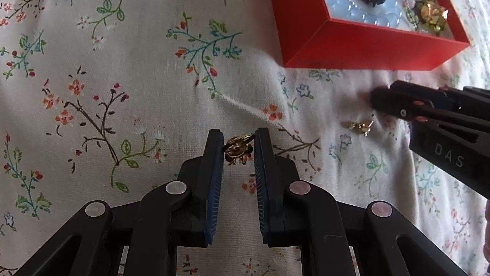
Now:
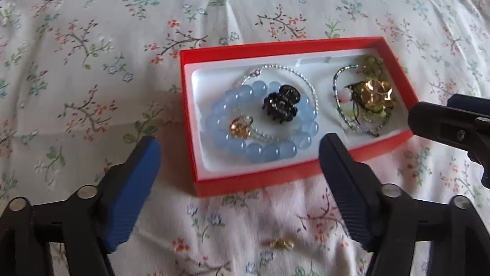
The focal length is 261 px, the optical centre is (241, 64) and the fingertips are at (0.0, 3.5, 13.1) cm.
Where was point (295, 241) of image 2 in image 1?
[370, 125]
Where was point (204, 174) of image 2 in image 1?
[332, 17]
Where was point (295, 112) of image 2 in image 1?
out of view
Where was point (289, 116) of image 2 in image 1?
out of view
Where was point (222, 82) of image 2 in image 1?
out of view
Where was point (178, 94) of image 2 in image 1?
out of view
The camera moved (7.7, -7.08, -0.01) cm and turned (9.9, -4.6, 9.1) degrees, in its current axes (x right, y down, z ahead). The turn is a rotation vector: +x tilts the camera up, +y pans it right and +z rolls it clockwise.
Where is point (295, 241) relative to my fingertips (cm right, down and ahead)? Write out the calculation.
Same point in image 1: (370, 125)
Lens distortion: large, but it mostly cancels out here
With the camera's turn undone = (370, 125) rotated by (-9.9, 4.6, -9.1) degrees = (418, 153)
Parallax in x = 418 - 295 = 123 px
Pixels from centre = 418 - 241 = 177 px
Depth = (focal length · move right - pixels from centre · move ahead) / parallax = (261 · 7.7 - 177 · (-0.01)) / 123 = (2009.7 - (-1.77)) / 123 = 2011.47 / 123 = 16.4 cm
Right of the camera ≈ 4.1 cm
Down from the camera ≈ 13.6 cm
From the fingertips = (right, down, depth) - fingertips = (4.1, 13.6, 16.4) - (0.0, 3.5, 13.1) = (4.1, 10.1, 3.3) cm
Between the fingers? no
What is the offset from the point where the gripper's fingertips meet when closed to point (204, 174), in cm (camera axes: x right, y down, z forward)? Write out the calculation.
Same point in image 1: (332, 17)
Lens distortion: small
With the camera's turn undone = (332, 17) rotated by (-9.9, 4.6, -9.1) degrees = (349, 46)
Parallax in x = 349 - 204 = 145 px
Pixels from centre = 349 - 241 = 108 px
Depth = (focal length · move right - pixels from centre · move ahead) / parallax = (261 · 7.7 - 108 · (-0.01)) / 145 = (2009.7 - (-1.08)) / 145 = 2010.78 / 145 = 13.9 cm
Right of the camera ≈ -2.2 cm
Down from the camera ≈ 6.3 cm
From the fingertips = (right, down, depth) - fingertips = (-2.2, 6.3, 13.9) - (0.0, 3.5, 13.1) = (-2.2, 2.8, 0.8) cm
Between the fingers? no
